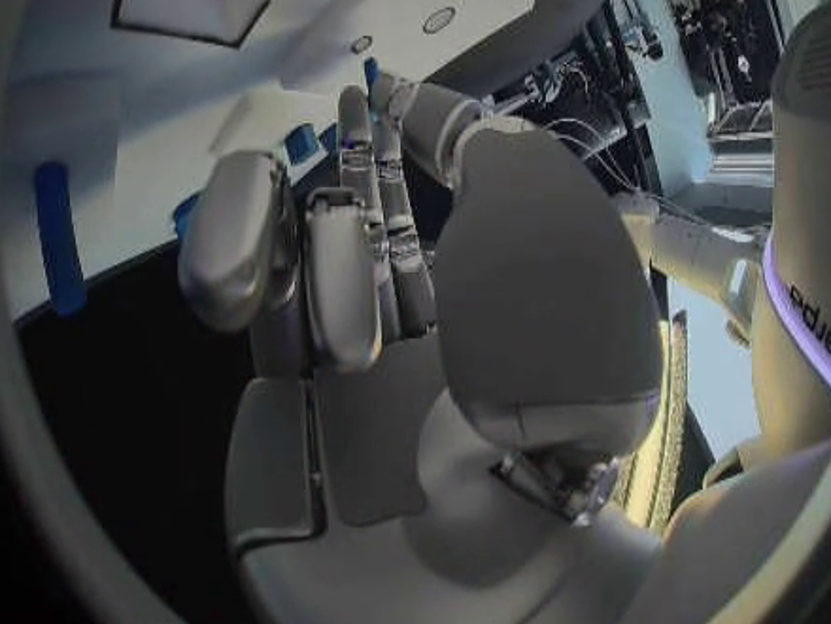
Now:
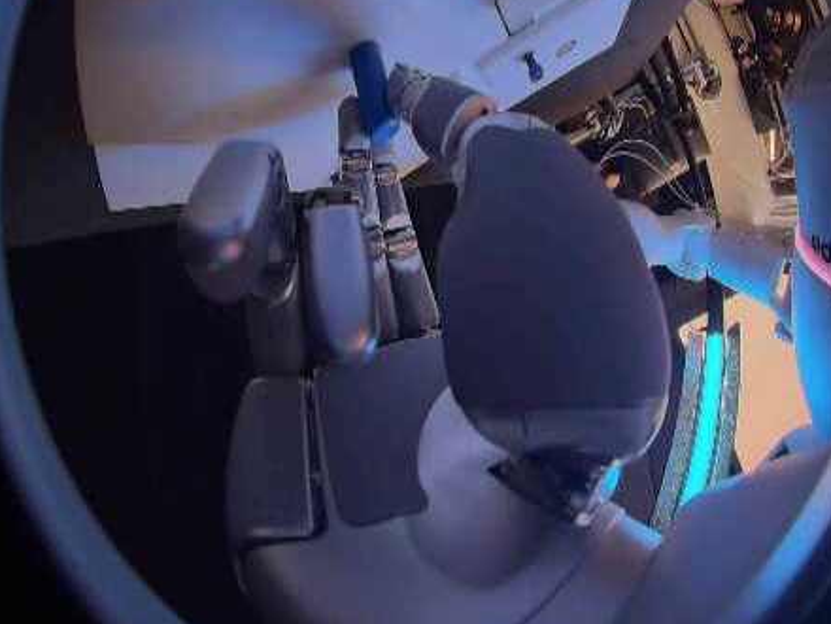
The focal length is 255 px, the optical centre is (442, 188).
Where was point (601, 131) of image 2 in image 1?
[539, 96]
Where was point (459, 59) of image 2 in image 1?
[235, 80]
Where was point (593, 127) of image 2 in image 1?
[532, 92]
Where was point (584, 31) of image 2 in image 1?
out of view
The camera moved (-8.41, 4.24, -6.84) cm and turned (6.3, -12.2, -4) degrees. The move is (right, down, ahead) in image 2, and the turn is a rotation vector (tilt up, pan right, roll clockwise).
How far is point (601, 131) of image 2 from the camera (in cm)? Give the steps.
In image 1: (539, 96)
Lens distortion: too large to triangulate
Depth ≈ 147.4 cm
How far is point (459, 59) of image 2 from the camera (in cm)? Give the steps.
In image 1: (235, 80)
Lens distortion: too large to triangulate
Depth ≈ 18.1 cm
